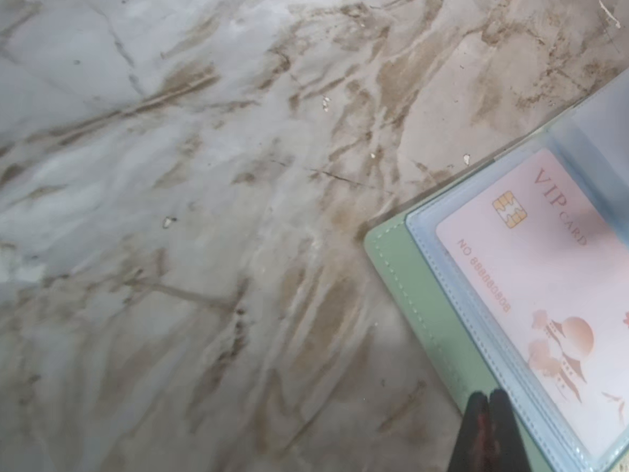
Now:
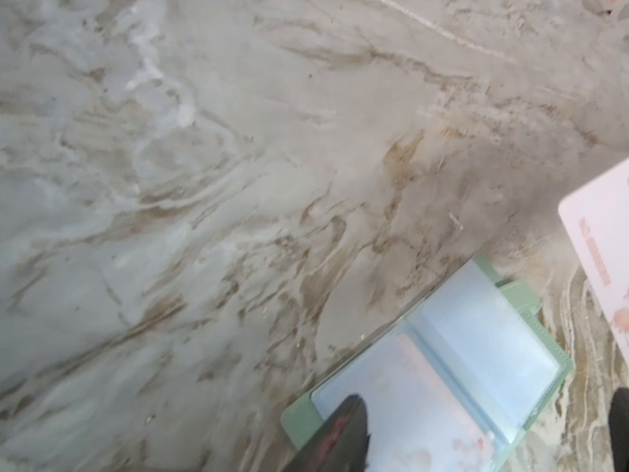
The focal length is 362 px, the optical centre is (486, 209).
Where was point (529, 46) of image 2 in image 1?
out of view
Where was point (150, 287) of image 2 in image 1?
[172, 48]
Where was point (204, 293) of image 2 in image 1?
[243, 66]
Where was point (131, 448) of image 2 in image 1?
[145, 256]
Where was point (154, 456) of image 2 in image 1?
[175, 273]
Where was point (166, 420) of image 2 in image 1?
[191, 227]
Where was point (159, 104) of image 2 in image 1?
out of view
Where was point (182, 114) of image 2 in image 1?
out of view
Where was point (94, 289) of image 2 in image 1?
[99, 40]
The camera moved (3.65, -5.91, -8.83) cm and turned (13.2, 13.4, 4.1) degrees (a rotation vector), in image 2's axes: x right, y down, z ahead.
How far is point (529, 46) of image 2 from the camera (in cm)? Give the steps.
Match in image 1: out of view, so can't triangulate
Depth by eye ≈ 48.5 cm
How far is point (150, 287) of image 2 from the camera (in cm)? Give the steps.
Match in image 1: (172, 48)
Lens distortion: small, but non-square pixels can throw off triangulation
Depth by eye ≈ 20.3 cm
